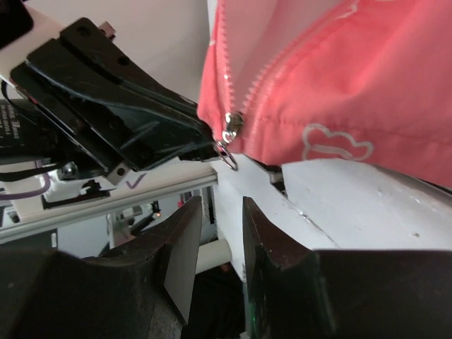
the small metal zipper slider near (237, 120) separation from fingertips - 2.2 inches.
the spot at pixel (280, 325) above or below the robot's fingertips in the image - Below.
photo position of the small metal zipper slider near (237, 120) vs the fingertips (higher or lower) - Higher.
